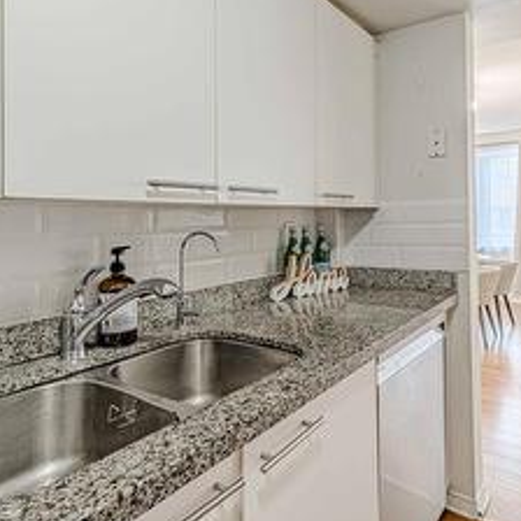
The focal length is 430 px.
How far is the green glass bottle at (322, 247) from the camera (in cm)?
201.4
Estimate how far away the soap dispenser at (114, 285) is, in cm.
116.7
